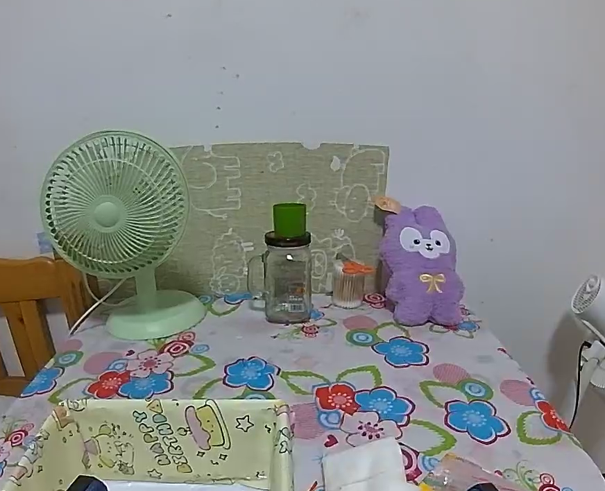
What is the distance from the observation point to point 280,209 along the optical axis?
65.3 cm

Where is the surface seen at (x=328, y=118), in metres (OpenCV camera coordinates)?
(0.047, -0.232, 0.746)

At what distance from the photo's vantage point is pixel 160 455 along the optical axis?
0.309 meters

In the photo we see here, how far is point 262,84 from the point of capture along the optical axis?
0.724 metres

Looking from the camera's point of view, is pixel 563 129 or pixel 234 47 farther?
pixel 563 129

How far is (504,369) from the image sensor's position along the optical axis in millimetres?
545

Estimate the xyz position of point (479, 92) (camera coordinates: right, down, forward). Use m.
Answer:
(0.333, -0.313, 0.743)

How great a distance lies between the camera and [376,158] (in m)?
0.768

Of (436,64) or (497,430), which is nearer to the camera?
(497,430)

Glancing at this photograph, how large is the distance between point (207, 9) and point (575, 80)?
2.404 feet

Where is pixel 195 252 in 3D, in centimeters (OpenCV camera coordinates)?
(-20.1, 1.0, 79.2)

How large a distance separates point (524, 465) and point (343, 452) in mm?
198

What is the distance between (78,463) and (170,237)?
34.8cm

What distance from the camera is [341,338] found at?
2.052ft

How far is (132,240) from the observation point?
0.553m

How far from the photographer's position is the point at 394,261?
28.16 inches

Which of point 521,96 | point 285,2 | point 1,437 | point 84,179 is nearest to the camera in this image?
point 1,437

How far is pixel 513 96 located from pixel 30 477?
92.8 centimetres

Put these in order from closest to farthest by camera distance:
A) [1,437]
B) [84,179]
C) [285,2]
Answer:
1. [1,437]
2. [84,179]
3. [285,2]

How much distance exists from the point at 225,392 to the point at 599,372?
2.477 ft

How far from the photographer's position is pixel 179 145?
74.1 cm

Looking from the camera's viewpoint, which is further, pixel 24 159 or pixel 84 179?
pixel 24 159

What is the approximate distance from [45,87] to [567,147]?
1040 millimetres
